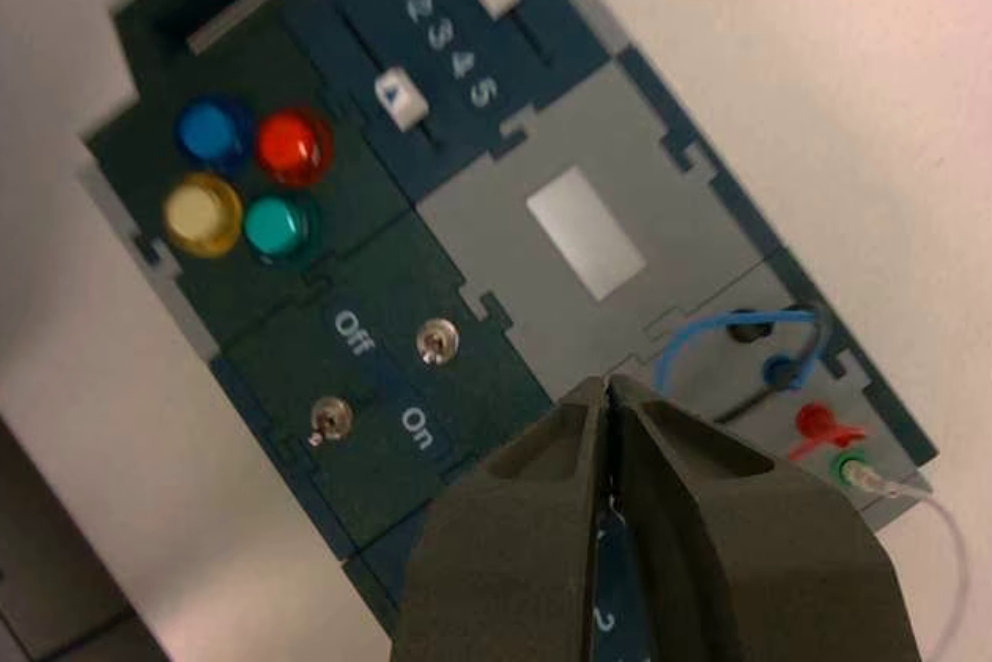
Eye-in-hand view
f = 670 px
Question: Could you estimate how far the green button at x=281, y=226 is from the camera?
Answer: The depth is 26.4 centimeters.

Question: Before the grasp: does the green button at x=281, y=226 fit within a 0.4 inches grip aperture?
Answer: No.

